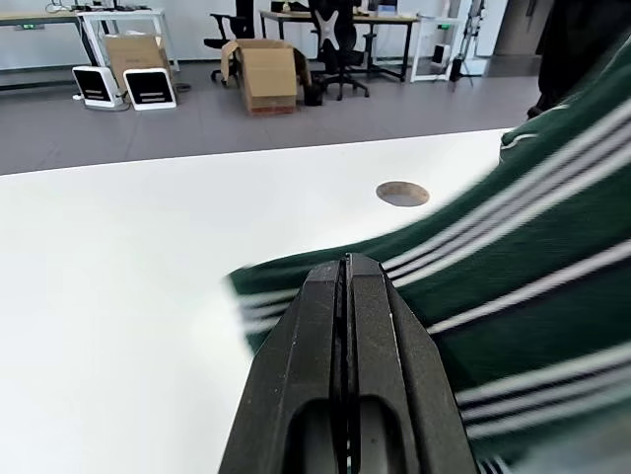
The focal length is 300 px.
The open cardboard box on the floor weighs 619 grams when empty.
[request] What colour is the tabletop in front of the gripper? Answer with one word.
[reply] White
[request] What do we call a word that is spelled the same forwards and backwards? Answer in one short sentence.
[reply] It is called a palindrome.
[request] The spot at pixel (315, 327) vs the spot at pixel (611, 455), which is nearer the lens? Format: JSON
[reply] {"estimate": "spot at pixel (315, 327)"}
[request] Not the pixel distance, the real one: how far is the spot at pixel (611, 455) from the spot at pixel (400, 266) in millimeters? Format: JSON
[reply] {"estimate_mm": 92}
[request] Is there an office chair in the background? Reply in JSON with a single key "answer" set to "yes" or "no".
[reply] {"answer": "yes"}
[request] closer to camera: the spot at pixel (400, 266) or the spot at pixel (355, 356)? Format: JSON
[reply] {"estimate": "spot at pixel (355, 356)"}
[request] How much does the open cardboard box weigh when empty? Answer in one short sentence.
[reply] The open cardboard box weighs 619 grams when empty.
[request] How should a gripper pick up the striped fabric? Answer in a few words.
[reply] Pinch a fold and lift gently.
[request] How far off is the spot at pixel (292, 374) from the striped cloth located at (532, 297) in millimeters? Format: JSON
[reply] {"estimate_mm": 63}
